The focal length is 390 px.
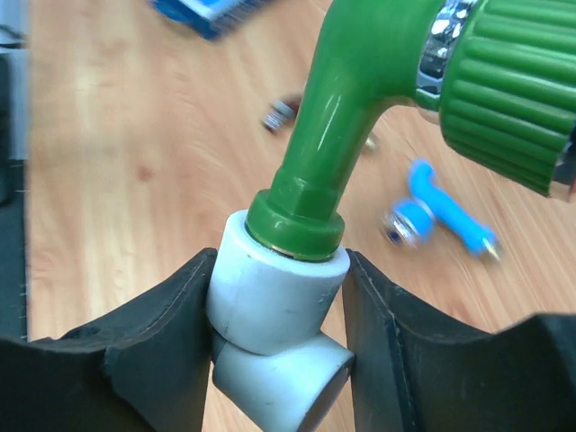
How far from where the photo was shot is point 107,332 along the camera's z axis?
72mm

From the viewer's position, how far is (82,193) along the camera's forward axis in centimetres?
37.5

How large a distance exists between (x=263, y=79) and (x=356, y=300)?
0.371 meters

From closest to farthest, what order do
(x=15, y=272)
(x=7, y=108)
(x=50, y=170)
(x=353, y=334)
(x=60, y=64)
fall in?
(x=353, y=334) < (x=15, y=272) < (x=50, y=170) < (x=7, y=108) < (x=60, y=64)

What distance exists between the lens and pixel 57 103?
0.419 metres

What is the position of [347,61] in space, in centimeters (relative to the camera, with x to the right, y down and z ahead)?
(1.3, -3.4, 8.6)

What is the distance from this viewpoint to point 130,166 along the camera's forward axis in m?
0.388

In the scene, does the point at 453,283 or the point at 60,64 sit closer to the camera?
the point at 453,283

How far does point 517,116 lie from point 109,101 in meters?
0.439

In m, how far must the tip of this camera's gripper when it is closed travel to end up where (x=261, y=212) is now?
0.050

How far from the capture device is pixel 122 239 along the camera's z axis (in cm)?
35.6

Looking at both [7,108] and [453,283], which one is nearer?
[453,283]

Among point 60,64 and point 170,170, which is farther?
point 60,64

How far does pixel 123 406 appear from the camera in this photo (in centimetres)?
6.2

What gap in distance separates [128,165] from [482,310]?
36.1cm

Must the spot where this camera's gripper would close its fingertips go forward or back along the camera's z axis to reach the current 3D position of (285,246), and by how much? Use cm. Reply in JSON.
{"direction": "back", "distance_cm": 4.9}

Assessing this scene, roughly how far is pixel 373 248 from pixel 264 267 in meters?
0.273

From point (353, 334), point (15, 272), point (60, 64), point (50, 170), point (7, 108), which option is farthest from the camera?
point (60, 64)

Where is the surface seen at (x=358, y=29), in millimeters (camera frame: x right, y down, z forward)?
(15, -40, 82)

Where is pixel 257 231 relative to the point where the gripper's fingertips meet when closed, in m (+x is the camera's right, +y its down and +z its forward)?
(0.001, -0.013, -0.046)

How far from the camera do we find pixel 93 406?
0.187 feet

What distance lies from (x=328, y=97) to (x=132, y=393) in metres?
0.072

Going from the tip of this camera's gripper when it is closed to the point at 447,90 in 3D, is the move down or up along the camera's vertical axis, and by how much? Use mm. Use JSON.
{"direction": "up", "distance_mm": 42}

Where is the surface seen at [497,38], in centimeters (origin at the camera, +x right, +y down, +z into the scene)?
(3.8, -3.2, 6.9)

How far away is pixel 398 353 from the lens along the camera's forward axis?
7.6 centimetres

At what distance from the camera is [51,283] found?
1.111 ft

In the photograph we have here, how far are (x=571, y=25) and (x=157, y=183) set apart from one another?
36.3 cm
